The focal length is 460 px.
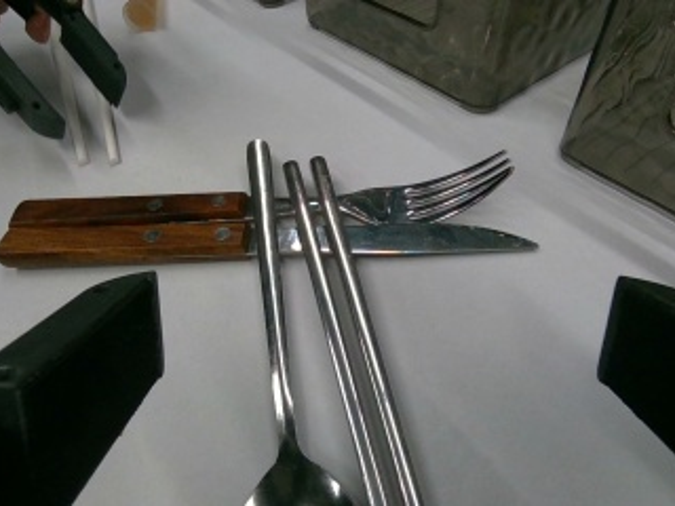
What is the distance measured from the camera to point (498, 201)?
0.615 feet

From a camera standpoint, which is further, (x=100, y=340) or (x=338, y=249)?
(x=338, y=249)

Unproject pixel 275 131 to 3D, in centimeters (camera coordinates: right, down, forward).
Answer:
(-3.1, -6.0, 22.5)

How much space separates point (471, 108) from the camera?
227mm

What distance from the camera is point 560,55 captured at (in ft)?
0.768

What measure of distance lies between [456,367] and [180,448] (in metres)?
0.086

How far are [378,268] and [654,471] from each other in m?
0.099

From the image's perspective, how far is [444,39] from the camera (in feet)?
0.710

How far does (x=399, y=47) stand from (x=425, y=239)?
0.124 metres

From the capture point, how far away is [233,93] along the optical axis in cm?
25.0

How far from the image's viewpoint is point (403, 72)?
25.1 centimetres

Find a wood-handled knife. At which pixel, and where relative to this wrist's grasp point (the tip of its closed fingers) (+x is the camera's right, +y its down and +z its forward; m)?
(127, 241), offset (-0.086, -0.013, 0.058)

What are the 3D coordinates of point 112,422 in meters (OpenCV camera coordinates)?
(-0.036, 0.027, 0.072)

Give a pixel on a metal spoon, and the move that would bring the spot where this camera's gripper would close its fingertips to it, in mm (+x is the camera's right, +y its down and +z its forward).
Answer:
[268,262], offset (-32, -5, 53)

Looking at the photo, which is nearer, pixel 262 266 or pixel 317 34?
pixel 262 266

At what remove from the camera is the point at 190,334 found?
0.508 feet

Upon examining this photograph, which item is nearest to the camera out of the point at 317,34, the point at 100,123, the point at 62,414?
the point at 62,414

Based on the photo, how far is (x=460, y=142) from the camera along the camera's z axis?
0.212 m

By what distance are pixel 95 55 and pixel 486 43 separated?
0.592 ft
